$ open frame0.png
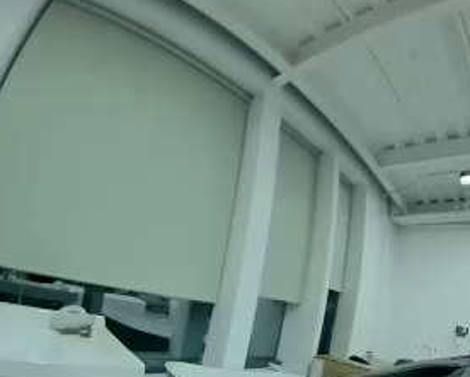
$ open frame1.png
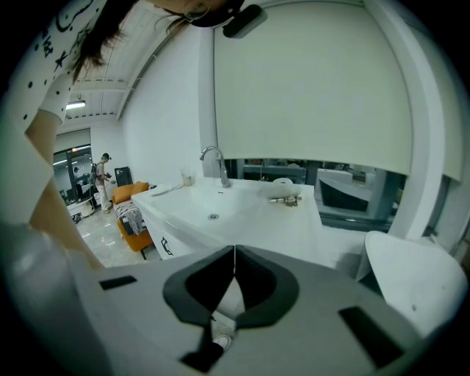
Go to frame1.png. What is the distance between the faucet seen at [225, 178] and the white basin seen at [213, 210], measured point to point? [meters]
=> 0.2
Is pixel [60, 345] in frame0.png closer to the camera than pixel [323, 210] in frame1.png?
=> yes
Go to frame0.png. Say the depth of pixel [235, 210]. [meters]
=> 1.8
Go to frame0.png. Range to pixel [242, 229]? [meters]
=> 1.7
